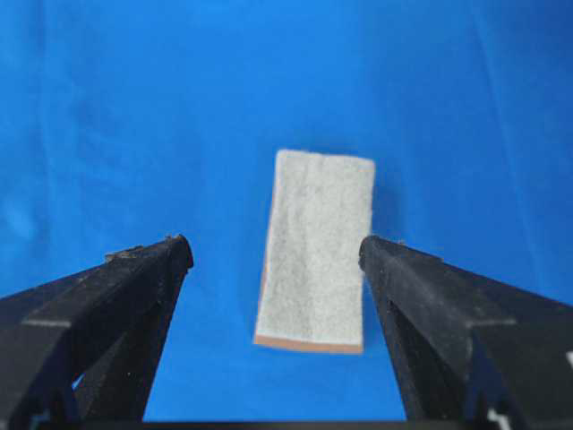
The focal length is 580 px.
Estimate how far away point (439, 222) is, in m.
0.346
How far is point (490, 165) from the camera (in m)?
0.358
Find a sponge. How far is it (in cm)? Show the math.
Pixel: (320, 212)
Opposite edges: (307, 350), (328, 155)
Size in the image = √((328 - 307)² + (350 - 155)²) = 196 px
Real size ≈ 11.3 cm
Distance from the camera = focal length · real size / size in the image = 580 · 11.3 / 196 = 33.4 cm
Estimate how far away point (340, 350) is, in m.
0.306
